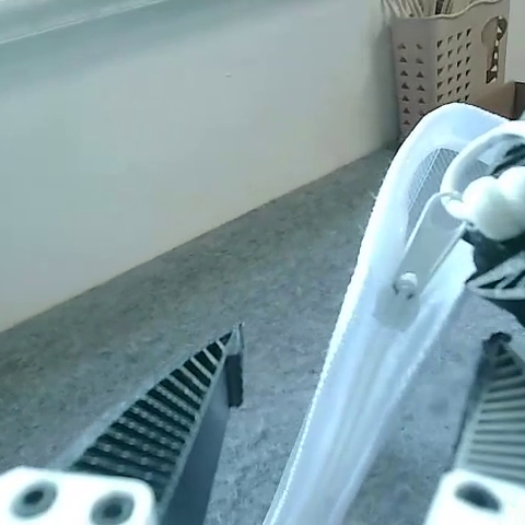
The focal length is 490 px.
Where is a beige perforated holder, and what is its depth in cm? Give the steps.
Location: (448, 55)
Edge pixels: (396, 73), (505, 63)
Size in pixels = √((505 - 396)² + (73 - 63)²) = 109 px
Real size ≈ 12.6 cm
Distance = focal length × real size / size in pixels = 490 × 12.6 / 109 = 56.6 cm
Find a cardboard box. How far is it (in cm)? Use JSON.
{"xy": [506, 101], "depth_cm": 58.6}
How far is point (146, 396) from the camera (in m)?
0.102
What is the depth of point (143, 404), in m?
0.100
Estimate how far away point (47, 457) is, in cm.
31.8
